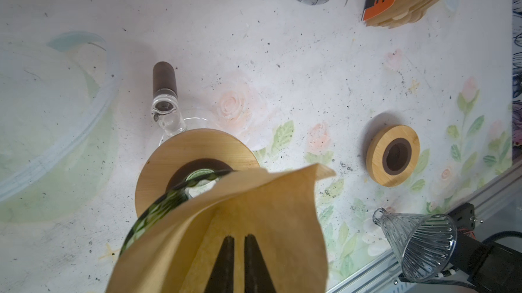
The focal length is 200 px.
Within the frame, could more equal-width items be lined up side by side to the left of the handle than to its right?
(1) no
(2) yes
-> 1
Should the camera swing right or left to bring the handle toward the centre of the view?
(1) left
(2) right
-> 1
If the camera panned left, would the collar's distance from the centre of the view grow?
(1) yes
(2) no
-> 2
